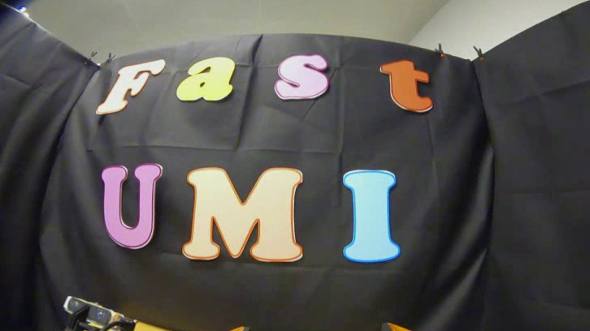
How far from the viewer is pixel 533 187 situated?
557 mm

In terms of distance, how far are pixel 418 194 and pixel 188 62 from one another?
1081 millimetres

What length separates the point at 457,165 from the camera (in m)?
0.758

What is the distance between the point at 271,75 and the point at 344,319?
97.8cm

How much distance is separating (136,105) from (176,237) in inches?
25.32

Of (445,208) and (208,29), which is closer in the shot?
(445,208)

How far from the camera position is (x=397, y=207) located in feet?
2.390

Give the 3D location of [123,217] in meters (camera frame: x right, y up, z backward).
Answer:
(-0.597, -0.166, -0.738)

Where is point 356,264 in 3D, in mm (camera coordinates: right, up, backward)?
(176, -318, -677)

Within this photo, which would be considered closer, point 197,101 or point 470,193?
point 470,193

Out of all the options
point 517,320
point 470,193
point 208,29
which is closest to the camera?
point 517,320

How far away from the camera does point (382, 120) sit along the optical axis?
845 millimetres

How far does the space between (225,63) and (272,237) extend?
31.14 inches

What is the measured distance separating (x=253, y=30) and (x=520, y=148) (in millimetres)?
2484

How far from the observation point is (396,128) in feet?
2.728

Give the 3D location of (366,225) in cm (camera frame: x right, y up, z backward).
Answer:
(21.0, -19.7, -71.3)

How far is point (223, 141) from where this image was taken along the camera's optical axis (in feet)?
2.710

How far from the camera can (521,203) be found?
0.593 m

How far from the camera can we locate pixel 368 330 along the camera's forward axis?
2.001 feet

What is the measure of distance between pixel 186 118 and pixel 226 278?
62.8cm

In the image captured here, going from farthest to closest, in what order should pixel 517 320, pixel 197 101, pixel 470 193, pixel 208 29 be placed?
pixel 208 29, pixel 197 101, pixel 470 193, pixel 517 320

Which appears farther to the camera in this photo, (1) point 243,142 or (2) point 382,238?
(1) point 243,142

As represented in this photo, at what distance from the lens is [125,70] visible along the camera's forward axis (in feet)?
3.269
